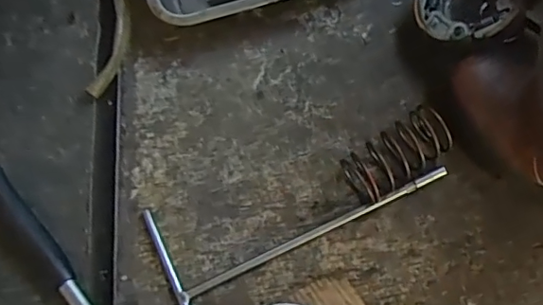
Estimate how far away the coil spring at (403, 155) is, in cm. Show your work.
Edges: (349, 188), (446, 124)
Real size ≈ 12.4 cm
Size in the image = √((446 − 349)² + (188 − 124)²) = 116 px
Focal length ≈ 530 px
Distance from the camera = focal length × real size ÷ size in the image = 530 × 12.4 ÷ 116 = 56.7 cm
